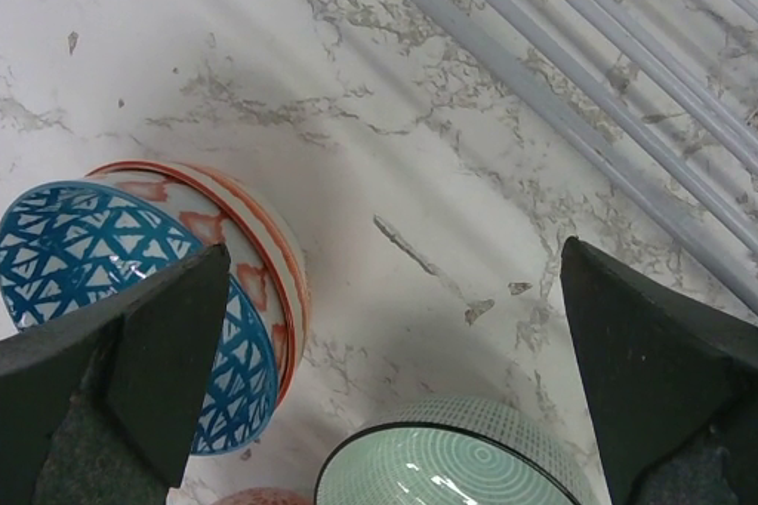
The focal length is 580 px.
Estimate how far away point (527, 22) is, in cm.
19.7
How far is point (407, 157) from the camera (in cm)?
22.9
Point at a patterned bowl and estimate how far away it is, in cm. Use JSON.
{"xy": [446, 464], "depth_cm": 25.0}
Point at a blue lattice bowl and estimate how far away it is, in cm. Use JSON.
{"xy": [74, 242], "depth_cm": 23.2}
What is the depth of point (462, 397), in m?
0.211
